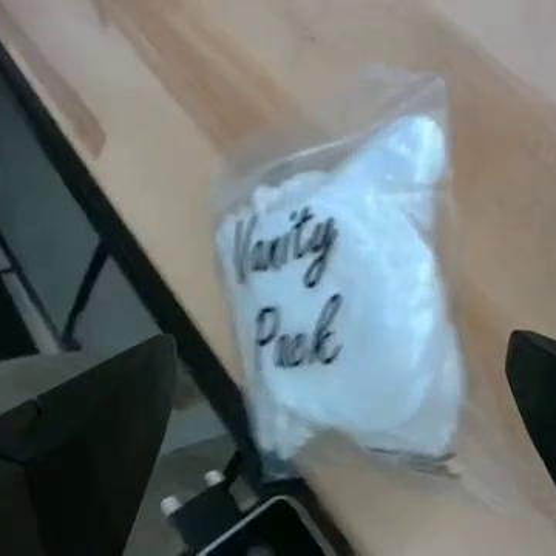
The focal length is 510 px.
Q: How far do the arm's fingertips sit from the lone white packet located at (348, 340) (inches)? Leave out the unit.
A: 0.5
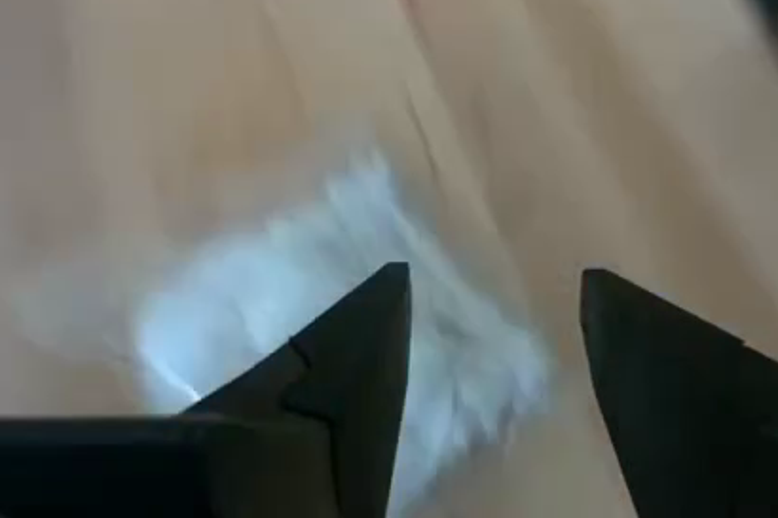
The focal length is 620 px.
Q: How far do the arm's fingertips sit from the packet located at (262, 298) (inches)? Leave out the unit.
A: 3.0
